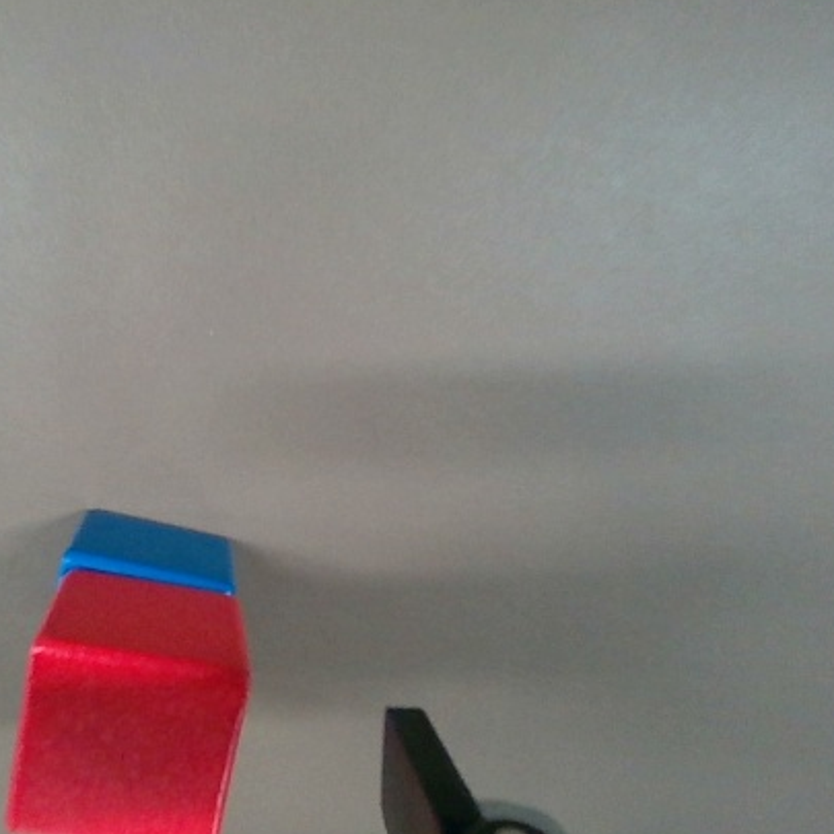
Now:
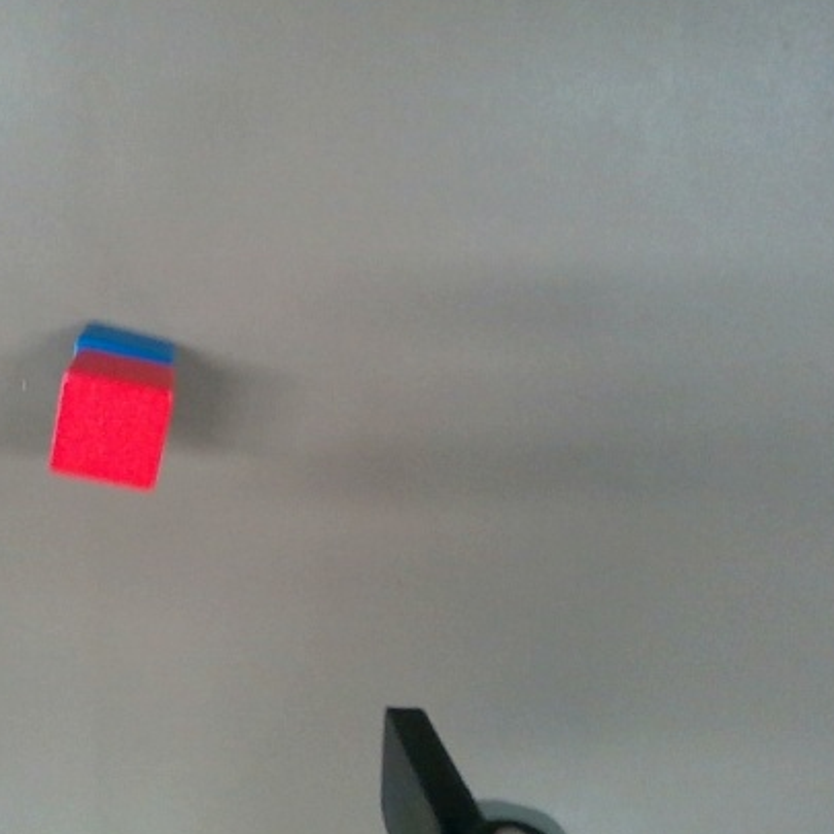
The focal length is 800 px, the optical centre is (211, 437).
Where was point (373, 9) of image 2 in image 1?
[538, 1]
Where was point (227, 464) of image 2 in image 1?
[317, 731]
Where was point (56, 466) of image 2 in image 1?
[24, 826]
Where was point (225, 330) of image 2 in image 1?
[310, 516]
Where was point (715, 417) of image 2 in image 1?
out of view
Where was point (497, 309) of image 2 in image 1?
[753, 468]
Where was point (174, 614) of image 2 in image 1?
out of view
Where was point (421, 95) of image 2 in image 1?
[619, 133]
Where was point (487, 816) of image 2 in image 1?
on the gripper
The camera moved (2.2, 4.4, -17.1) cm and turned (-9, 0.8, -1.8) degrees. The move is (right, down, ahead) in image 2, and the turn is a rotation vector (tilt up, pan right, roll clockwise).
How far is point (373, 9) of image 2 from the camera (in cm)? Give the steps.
Same point in image 1: (538, 1)
Lens distortion: small
Corrected for the turn = (538, 1) rotated by (9, -0.8, 1.8) degrees = (576, -163)
Disparity in x = 576 - 373 = 203 px
Pixels from centre = 576 - 211 = 365 px
Depth = (focal length * move right - pixels from centre * move ahead) / disparity = (800 * 2.2 - 365 * (-17.1)) / 203 = (1760 - (-6241.5)) / 203 = 8001.5 / 203 = 39.4 cm
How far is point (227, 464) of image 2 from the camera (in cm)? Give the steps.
Same point in image 1: (317, 731)
Lens distortion: small
Corrected for the turn = (317, 731) rotated by (9, -0.8, 1.8) degrees = (294, 598)
Disparity in y = 598 - 464 = 134 px
Pixels from centre = 598 - 437 = 161 px
Depth = (focal length * move down - pixels from centre * move ahead) / disparity = (800 * 4.4 - 161 * (-17.1)) / 134 = (3520 - (-2753.1)) / 134 = 6273.1 / 134 = 46.8 cm
